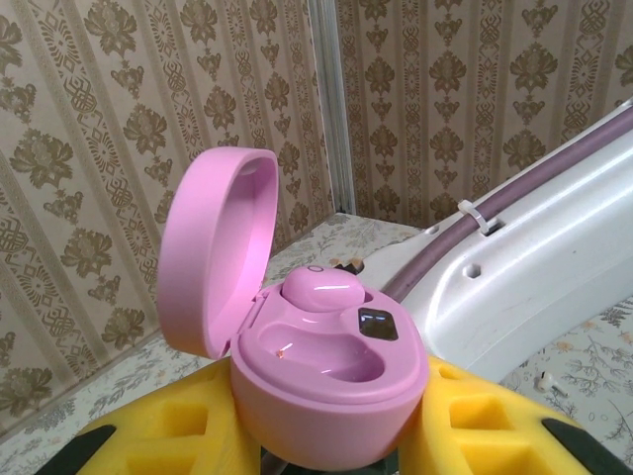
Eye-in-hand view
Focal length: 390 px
Prompt: Which statement about distance from the camera is true: the seated pink earbud seen at x=313, y=287 is nearer or the white earbud seen at x=548, y=383 is nearer?
Response: The seated pink earbud is nearer

Prompt: Where should a robot be, left or right of the white earbud seen at x=548, y=383, to pull it away from the side edge of the picture it's nearest?
Response: Left

Prompt: Name the side of the white earbud seen at x=548, y=383 where the seated pink earbud seen at x=313, y=287 is, left or right.
Response: Left

